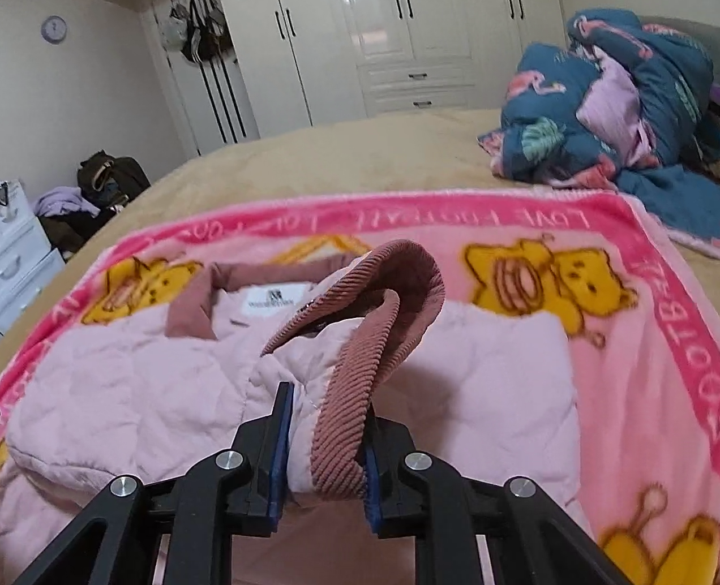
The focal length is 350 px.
Can you tell me which is farther away, pixel 121,149 or pixel 178,321? -> Pixel 121,149 is more distant.
At what distance from the camera does pixel 395,56 appear? Measure in feet. -> Its depth is about 6 ft.
From the camera, how far is pixel 489,43? Measure in feet. -> Looks like 6 ft.
